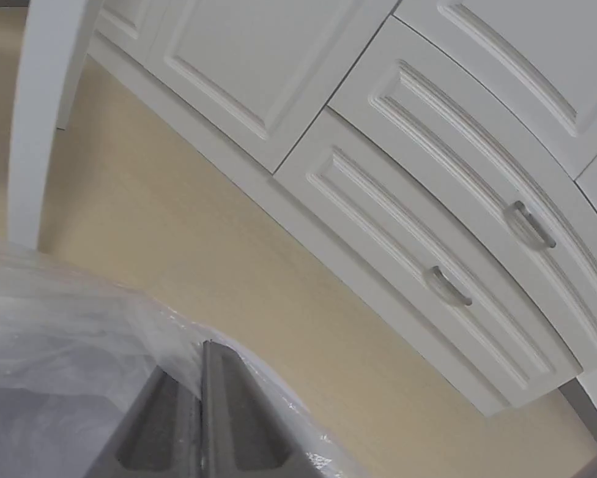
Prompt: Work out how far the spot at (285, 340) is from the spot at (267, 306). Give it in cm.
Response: Approx. 6.3 cm

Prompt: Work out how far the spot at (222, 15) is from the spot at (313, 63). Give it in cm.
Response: Approx. 20.4 cm

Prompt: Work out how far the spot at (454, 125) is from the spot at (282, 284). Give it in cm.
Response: Approx. 39.0 cm

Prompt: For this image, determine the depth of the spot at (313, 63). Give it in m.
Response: Approx. 0.504 m

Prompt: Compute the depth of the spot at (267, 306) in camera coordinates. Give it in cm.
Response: Approx. 53.7 cm

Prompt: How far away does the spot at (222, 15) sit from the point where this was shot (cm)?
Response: Approx. 49.9 cm

